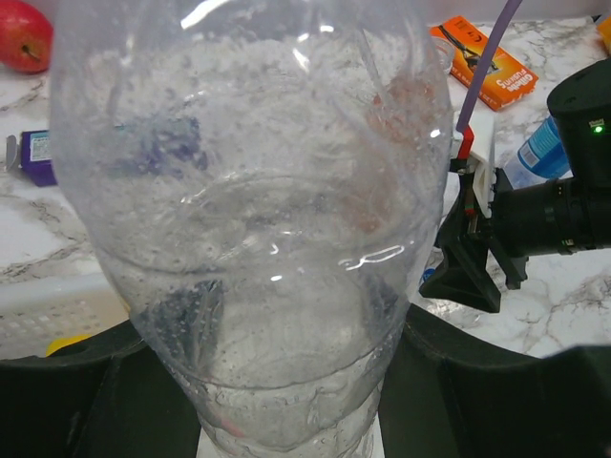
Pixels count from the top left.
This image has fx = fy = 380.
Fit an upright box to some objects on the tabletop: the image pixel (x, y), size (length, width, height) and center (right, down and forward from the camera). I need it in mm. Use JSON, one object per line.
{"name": "purple box", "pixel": [35, 161], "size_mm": [47, 28, 41], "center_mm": [-292, -76, 414]}

